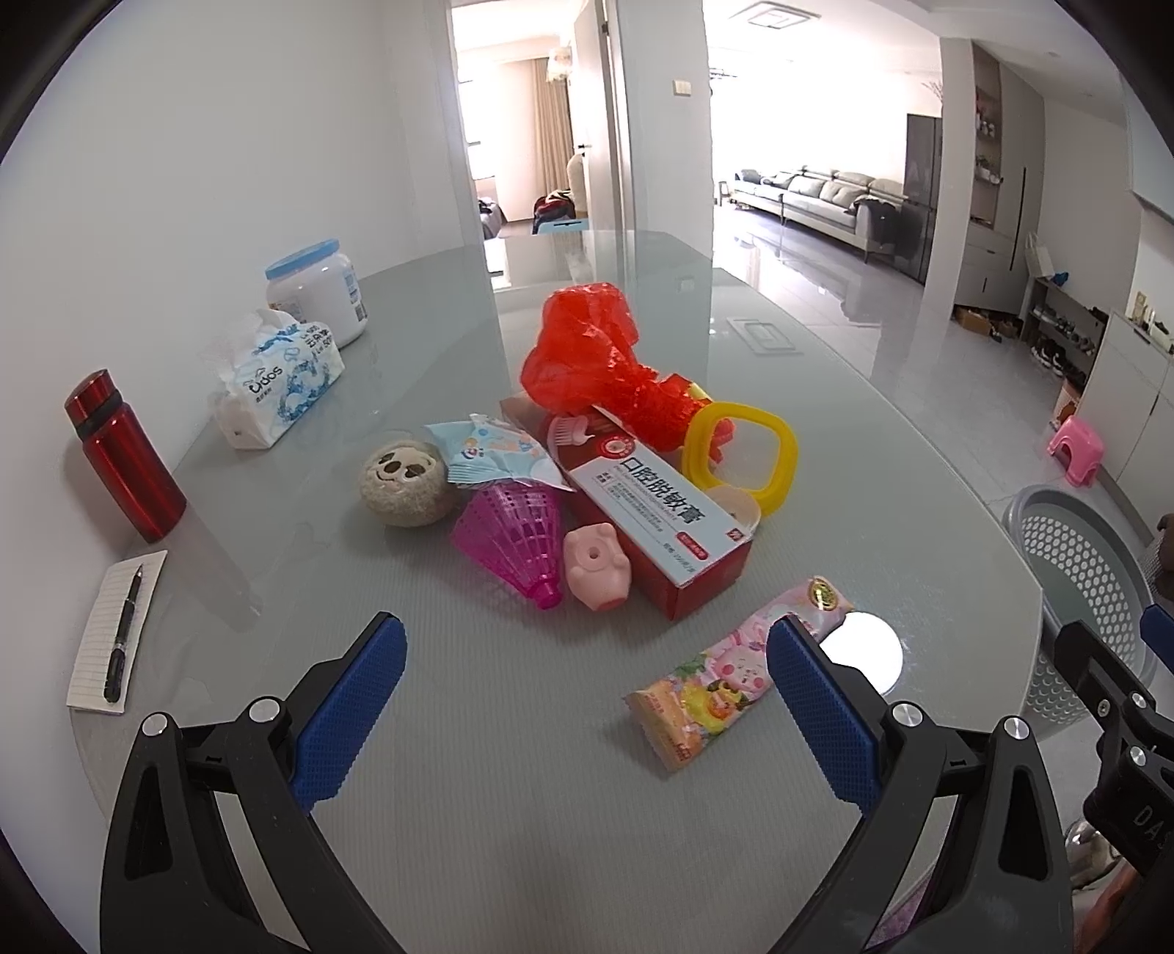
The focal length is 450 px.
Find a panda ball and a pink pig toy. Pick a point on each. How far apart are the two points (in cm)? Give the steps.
Panda ball: pixel (406, 481), depth ≈ 27.2 cm
Pink pig toy: pixel (596, 569), depth ≈ 22.6 cm
Gap across the image ≈ 12.9 cm
Depth gap = 27.2 − 22.6 = 4.6 cm
Distance = √(gap across the image² + depth gap²) = √(12.9² + 4.6²) = 13.7 cm
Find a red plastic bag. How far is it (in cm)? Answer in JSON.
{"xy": [588, 353], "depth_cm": 27.3}
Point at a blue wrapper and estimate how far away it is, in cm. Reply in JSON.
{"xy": [492, 448], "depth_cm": 26.7}
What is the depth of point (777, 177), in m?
4.848
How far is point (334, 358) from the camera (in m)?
0.478
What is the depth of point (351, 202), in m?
1.023
